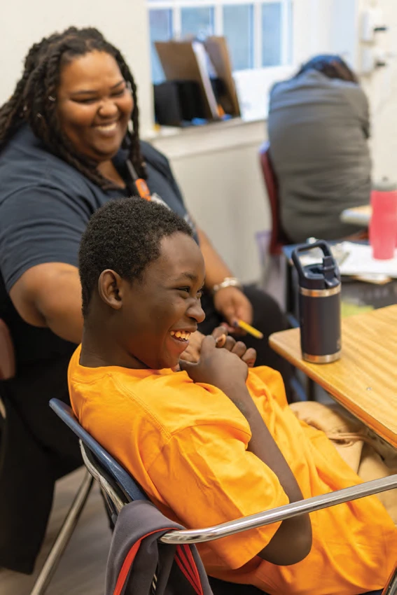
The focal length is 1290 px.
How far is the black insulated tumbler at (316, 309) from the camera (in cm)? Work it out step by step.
Opposite edges: (315, 240), (327, 363)
Actual size ≈ 22.6 cm
Size in pixels = √((327 - 315)² + (363 - 240)²) = 124 px
Depth = focal length × actual size / size in pixels = 1290 × 22.6 / 124 = 235.1 cm
